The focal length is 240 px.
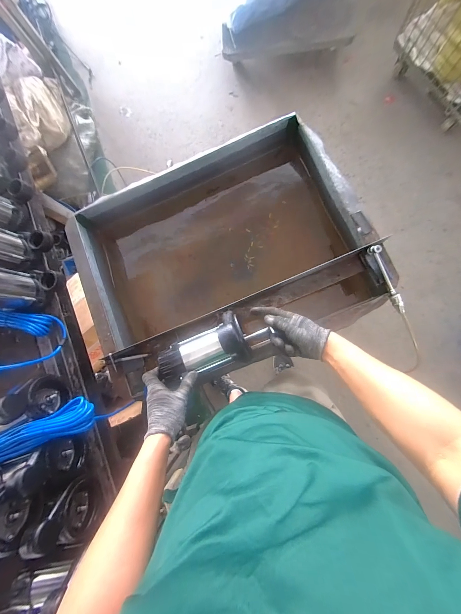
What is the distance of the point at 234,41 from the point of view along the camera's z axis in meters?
1.314

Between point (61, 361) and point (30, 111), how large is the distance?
1.384 meters

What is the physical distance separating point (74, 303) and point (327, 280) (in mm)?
984

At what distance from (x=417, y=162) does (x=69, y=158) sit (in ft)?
6.306

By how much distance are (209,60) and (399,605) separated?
84.91 inches

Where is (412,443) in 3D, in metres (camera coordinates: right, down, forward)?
(0.250, 0.188, 0.330)

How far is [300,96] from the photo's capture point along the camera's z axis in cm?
142.9

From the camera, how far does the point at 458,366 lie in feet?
4.126

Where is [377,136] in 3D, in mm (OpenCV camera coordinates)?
(822, -952, 1343)

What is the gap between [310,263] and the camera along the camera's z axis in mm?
804

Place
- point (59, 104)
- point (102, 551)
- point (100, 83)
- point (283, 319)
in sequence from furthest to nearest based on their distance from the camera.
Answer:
point (100, 83) → point (59, 104) → point (283, 319) → point (102, 551)

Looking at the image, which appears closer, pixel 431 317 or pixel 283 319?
pixel 283 319

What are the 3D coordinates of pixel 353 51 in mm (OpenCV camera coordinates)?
(662, -1371, 1289)

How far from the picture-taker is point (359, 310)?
581mm

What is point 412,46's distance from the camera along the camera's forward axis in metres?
1.183

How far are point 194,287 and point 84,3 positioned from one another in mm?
2210

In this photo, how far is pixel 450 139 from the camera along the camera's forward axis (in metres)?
1.240

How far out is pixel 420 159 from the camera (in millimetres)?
1264

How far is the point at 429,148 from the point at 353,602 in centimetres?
178.5

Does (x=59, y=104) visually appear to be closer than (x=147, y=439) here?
No

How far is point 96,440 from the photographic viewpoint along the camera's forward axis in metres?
0.619

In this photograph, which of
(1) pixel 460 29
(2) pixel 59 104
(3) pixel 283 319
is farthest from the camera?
(2) pixel 59 104

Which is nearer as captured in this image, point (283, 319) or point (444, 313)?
point (283, 319)
